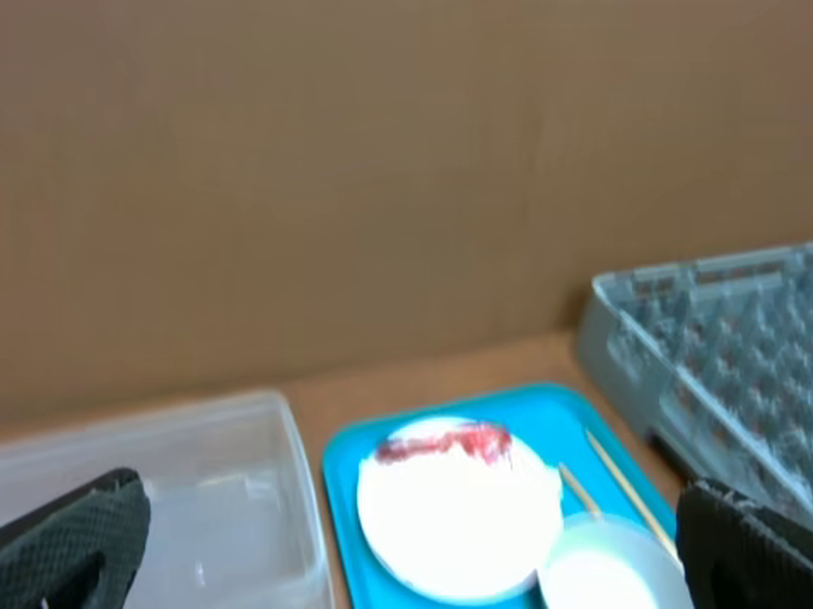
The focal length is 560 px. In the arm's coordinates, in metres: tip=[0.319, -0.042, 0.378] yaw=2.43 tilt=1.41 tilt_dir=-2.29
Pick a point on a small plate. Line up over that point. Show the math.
Small plate: at (460, 534)
Where the gripper would land: below the picture
Offset right in the picture ≈ 0.063 m
Offset up in the picture ≈ 0.231 m
Picture right, in the arm's axes = (cos(yaw), sin(yaw)) = (cos(2.43), sin(2.43)) = (-0.757, 0.653)
Picture up, in the arm's axes = (-sin(yaw), cos(yaw)) = (-0.653, -0.757)
Move = offset right × picture right + offset up × picture up = 0.063 × (-0.757, 0.653) + 0.231 × (-0.653, -0.757) = (-0.199, -0.134) m
New position = tip + move = (0.319, -0.042) + (-0.199, -0.134) = (0.120, -0.176) m
Length of the move = √((-0.199)² + (-0.134)²) = 0.240 m
Lined up before moving (within 0.02 m)? 0.240 ≥ 0.02, so no
